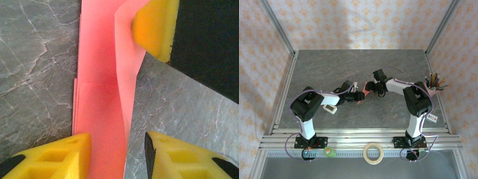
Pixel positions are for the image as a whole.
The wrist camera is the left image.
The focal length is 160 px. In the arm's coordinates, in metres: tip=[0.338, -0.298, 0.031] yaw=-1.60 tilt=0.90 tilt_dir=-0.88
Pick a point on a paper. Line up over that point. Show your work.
Paper: at (99, 63)
Where the gripper would land: (99, 135)
Offset right in the picture ≈ -0.001 m
Offset up in the picture ≈ 0.047 m
Picture right, in the arm's axes = (cos(yaw), sin(yaw)) = (cos(-1.60), sin(-1.60)) = (-0.029, -1.000)
Picture up, in the arm's axes = (-sin(yaw), cos(yaw)) = (1.000, -0.029)
Move = offset right × picture right + offset up × picture up = -0.001 × (-0.029, -1.000) + 0.047 × (1.000, -0.029) = (0.047, 0.000) m
Target = tip + move = (0.338, -0.298) + (0.047, 0.000) = (0.385, -0.298) m
Length of the move = √(0.047² + 0.000²) = 0.047 m
Lined up before moving (within 0.02 m)? 0.047 ≥ 0.02, so no
